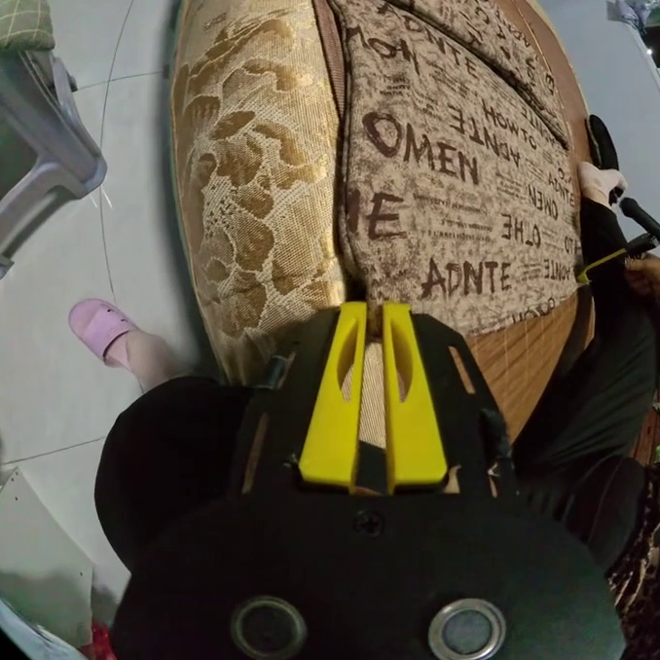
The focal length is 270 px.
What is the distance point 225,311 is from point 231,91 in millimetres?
180

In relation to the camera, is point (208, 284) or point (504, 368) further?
point (504, 368)

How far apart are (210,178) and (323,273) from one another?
121 millimetres

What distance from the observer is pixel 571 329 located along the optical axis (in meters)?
0.458

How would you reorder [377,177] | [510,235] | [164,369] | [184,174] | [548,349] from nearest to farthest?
[377,177], [184,174], [510,235], [548,349], [164,369]

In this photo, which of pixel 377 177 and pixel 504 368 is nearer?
pixel 377 177

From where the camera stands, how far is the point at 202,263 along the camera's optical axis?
8.87 inches

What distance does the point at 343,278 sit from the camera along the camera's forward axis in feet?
0.626

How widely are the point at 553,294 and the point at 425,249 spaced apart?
0.352 meters

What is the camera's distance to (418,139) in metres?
0.184

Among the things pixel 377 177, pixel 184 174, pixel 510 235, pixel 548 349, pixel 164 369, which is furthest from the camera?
pixel 164 369

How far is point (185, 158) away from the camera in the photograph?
0.208 meters

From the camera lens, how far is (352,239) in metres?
0.166

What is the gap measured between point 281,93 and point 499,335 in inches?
13.35

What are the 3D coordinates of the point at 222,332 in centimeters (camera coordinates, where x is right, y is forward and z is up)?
(-9.7, 23.9, -0.3)

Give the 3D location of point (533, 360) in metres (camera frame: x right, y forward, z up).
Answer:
(0.327, 0.364, -0.056)

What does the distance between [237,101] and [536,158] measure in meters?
0.456

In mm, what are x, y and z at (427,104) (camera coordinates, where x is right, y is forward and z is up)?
(84, 187, 206)

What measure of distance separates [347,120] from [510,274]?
0.826 ft

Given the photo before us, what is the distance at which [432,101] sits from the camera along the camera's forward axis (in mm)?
190

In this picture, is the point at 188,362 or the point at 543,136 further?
the point at 188,362

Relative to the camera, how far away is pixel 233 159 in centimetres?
17.4

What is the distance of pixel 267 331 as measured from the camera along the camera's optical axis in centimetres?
20.6
